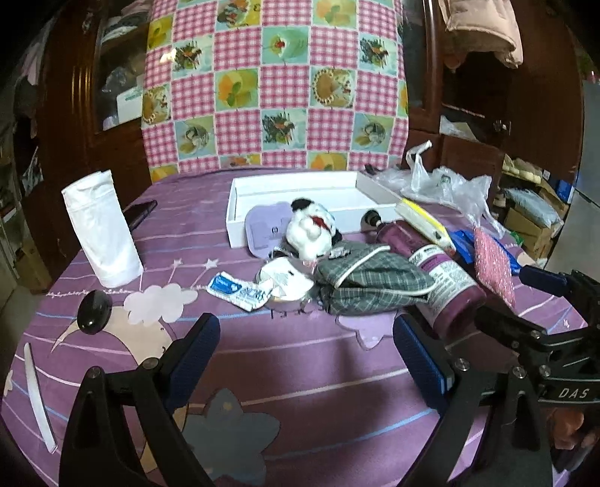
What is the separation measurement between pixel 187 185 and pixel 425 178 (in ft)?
1.85

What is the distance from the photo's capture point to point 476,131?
631mm

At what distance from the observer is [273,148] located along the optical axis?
57.7 cm

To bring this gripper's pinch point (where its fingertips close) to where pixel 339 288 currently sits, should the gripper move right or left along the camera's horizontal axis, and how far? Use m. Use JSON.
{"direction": "right", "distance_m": 0.028}

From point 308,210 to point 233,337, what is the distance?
0.15 m

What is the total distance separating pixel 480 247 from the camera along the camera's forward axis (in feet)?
0.69

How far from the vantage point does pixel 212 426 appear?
11.1 centimetres

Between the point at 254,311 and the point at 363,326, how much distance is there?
9.9 cm

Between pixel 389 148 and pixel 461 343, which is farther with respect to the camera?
pixel 389 148

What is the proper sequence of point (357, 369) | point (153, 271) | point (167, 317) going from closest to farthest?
point (357, 369), point (167, 317), point (153, 271)

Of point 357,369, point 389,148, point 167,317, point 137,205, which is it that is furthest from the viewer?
point 389,148

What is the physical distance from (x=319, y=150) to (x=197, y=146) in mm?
342

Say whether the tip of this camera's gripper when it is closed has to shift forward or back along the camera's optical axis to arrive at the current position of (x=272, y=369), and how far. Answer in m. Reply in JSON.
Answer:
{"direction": "forward", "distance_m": 0.023}

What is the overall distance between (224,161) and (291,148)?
190mm

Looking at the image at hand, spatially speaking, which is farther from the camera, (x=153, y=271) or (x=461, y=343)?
(x=153, y=271)

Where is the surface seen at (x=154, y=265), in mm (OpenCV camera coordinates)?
(-197, 19, 255)

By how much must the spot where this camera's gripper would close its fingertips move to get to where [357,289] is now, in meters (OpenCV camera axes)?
(0.041, -0.005, 0.046)

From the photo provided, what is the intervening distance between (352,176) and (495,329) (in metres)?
0.43

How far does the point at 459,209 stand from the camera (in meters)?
0.33

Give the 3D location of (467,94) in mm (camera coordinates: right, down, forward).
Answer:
(697, -673, 624)

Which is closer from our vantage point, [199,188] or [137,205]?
[137,205]

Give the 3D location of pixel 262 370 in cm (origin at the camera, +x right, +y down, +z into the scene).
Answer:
(-3.2, 8.9, 15.3)

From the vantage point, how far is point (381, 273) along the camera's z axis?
0.566ft

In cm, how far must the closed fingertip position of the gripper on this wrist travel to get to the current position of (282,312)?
7.8

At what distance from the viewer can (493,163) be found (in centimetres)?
64.5

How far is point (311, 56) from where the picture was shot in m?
0.42

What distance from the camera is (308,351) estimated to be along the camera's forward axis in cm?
16.8
